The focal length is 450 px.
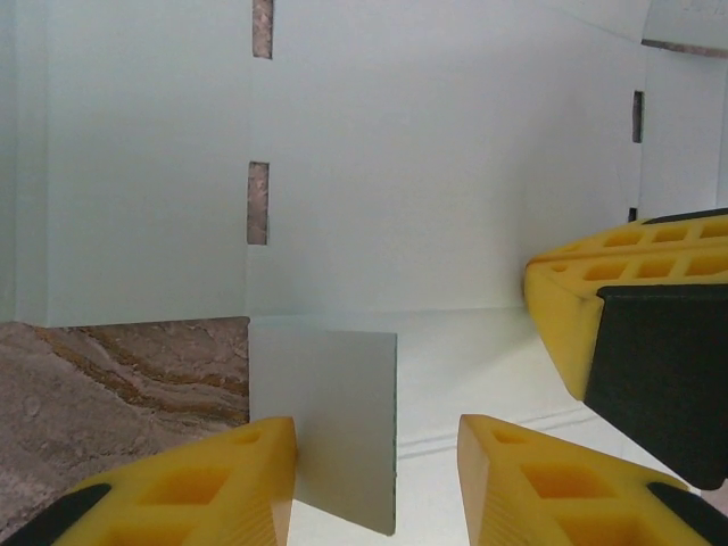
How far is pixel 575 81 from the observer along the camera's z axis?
0.16 meters

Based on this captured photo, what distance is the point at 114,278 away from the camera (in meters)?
0.10

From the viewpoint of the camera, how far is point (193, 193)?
0.340 ft

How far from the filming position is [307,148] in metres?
0.12

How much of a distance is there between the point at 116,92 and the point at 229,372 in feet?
0.22

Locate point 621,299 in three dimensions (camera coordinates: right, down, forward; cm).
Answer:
(5.9, 0.6, 10.4)

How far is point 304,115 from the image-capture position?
0.12 m

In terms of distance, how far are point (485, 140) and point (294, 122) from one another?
0.06 metres

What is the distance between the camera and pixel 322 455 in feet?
0.30

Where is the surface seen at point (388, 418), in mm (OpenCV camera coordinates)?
(3, 27, 82)

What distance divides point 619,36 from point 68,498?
21.2 centimetres

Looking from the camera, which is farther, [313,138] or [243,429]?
[313,138]

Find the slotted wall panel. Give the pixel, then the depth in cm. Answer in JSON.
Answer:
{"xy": [375, 171], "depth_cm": 12.5}

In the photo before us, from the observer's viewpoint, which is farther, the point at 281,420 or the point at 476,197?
the point at 476,197

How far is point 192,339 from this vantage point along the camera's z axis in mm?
105

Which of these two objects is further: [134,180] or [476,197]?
[476,197]

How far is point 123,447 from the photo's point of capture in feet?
0.33

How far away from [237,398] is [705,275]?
114mm
